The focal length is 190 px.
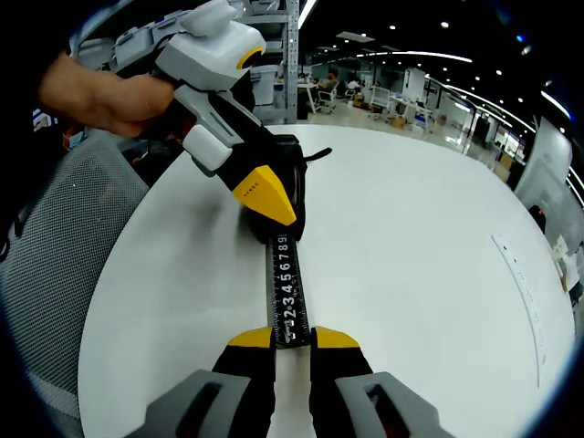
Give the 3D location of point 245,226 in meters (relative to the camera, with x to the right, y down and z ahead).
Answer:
(-0.053, -0.007, 0.203)

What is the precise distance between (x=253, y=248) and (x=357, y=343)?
13.0 cm

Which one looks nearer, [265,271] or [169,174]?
[265,271]

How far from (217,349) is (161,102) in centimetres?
18.2

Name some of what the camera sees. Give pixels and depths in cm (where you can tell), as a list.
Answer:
- mesh office chair (55, 265)
- case (290, 187): 16.6 cm

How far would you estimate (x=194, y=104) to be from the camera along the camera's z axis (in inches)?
3.92

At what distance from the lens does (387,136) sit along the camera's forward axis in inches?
18.71

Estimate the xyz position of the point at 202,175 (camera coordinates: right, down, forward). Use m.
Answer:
(-0.156, -0.096, 0.287)

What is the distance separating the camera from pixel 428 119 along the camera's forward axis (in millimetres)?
3305

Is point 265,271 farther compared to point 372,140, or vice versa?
point 372,140

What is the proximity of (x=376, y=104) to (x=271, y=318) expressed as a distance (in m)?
5.140

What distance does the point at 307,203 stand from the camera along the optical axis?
23.0 centimetres

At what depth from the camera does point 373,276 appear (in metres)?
0.162

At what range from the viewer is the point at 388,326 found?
0.425ft

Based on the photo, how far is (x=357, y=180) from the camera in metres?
0.274

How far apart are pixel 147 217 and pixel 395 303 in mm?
316

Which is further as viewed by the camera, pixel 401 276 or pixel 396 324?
pixel 401 276

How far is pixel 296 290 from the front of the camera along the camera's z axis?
13.0 centimetres
